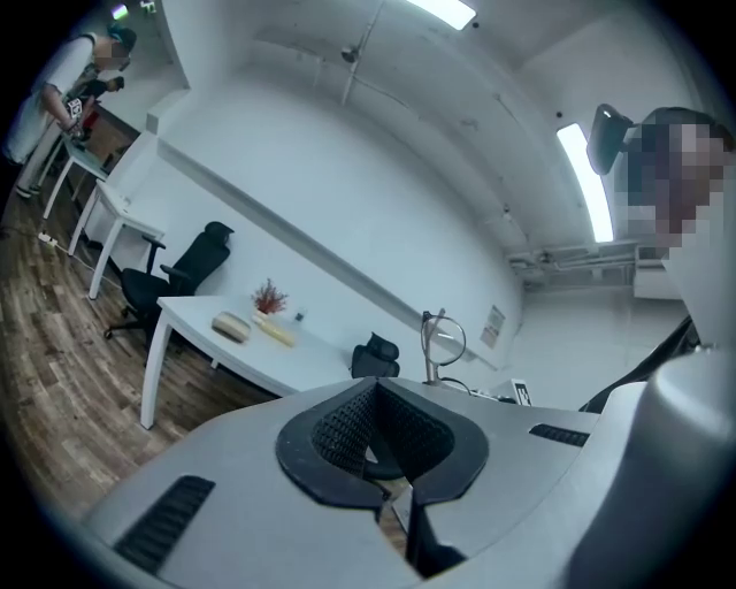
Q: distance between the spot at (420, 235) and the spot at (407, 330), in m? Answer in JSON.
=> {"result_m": 1.05}
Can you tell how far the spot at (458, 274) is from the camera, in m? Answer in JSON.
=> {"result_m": 1.95}
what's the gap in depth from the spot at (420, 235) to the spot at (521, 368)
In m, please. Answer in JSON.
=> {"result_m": 0.33}
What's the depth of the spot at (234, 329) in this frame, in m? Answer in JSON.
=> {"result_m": 0.58}
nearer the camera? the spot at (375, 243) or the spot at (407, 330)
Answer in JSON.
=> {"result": "spot at (375, 243)"}
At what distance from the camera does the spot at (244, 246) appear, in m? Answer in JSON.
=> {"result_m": 1.32}
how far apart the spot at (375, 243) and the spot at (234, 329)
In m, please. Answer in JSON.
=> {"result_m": 1.32}
